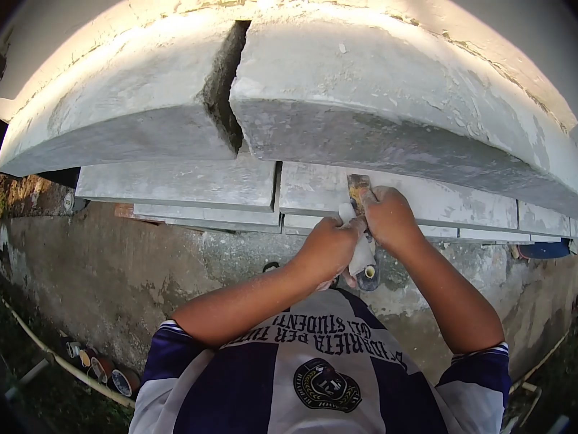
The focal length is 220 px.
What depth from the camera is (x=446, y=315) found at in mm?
218

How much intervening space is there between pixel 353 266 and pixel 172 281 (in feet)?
5.210

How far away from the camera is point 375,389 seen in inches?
6.49

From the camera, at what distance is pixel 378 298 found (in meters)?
1.367

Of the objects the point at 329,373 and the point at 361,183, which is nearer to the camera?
the point at 329,373

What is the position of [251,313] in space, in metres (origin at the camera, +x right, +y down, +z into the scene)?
(-0.048, 0.123, 0.263)

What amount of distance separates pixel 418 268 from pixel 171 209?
685mm

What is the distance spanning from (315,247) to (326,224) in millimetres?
33

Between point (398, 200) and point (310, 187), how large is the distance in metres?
0.144

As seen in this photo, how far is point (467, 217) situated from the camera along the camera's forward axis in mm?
343

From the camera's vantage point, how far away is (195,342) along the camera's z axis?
0.804 feet

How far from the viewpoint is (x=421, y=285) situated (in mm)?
248

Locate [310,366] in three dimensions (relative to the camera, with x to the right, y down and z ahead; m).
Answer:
(0.022, 0.162, 0.202)

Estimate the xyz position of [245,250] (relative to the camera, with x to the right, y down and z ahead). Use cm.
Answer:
(-28.5, 21.5, 141.7)

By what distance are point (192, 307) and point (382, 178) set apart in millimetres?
371

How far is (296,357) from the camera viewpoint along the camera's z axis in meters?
0.213

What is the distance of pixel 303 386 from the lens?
6.87 inches

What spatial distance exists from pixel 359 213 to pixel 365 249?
0.243ft

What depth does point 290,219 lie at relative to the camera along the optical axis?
0.635m
